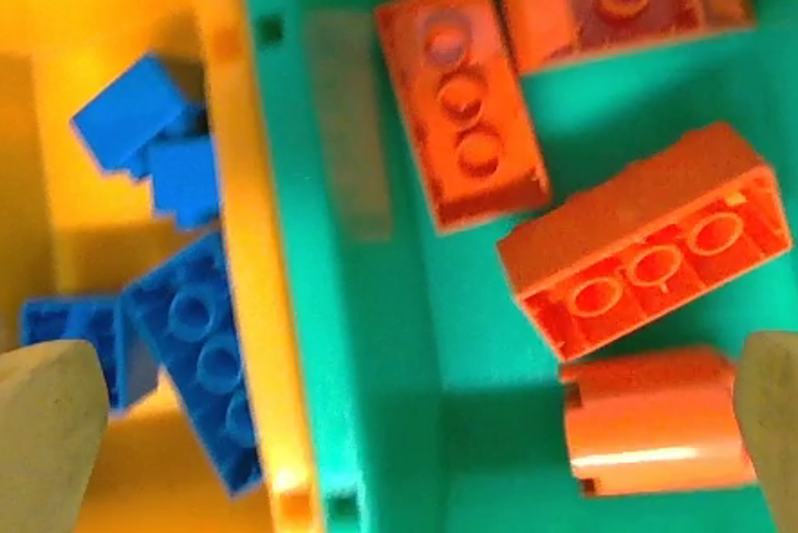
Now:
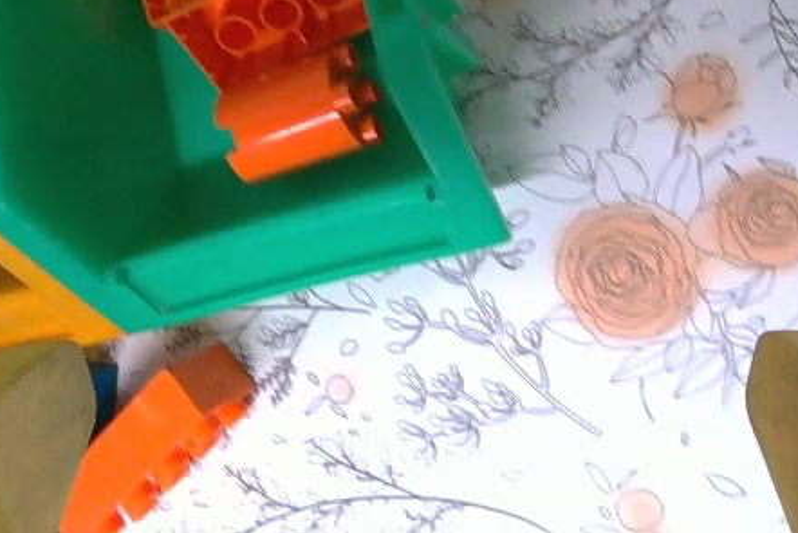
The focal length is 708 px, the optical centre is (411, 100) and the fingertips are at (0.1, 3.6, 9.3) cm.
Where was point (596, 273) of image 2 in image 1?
out of view
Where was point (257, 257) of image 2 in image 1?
out of view
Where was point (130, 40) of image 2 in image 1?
[401, 228]
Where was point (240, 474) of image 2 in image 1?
out of view
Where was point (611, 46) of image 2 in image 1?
out of view
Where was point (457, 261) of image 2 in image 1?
out of view
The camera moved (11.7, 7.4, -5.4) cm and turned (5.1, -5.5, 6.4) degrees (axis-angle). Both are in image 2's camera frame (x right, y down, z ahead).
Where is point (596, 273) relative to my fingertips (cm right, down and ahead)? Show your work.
Same point in image 1: out of view, so can't triangulate
Depth by eye ≈ 20.4 cm
Right of the camera = (x − centre x) × depth ÷ focal length = (596 − 411) × 20.4 ÷ 708 = 5.3 cm
Down from the camera = (y − centre y) × depth ÷ focal length = (273 − 100) × 20.4 ÷ 708 = 5.0 cm
Offset = (right, down, depth) − fingertips = (5.3, 5.0, 20.4) − (0.1, 3.6, 9.3) = (5.2, 1.4, 11.1) cm
Between the fingers? no
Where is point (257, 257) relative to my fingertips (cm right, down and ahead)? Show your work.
Same point in image 1: out of view, so can't triangulate
Depth by eye ≈ 19.1 cm
Right of the camera = (x − centre x) × depth ÷ focal length = (257 − 411) × 19.1 ÷ 708 = -4.2 cm
Down from the camera = (y − centre y) × depth ÷ focal length = (257 − 100) × 19.1 ÷ 708 = 4.2 cm
Offset = (right, down, depth) − fingertips = (-4.2, 4.2, 19.1) − (0.1, 3.6, 9.3) = (-4.3, 0.6, 9.8) cm
Between the fingers? no
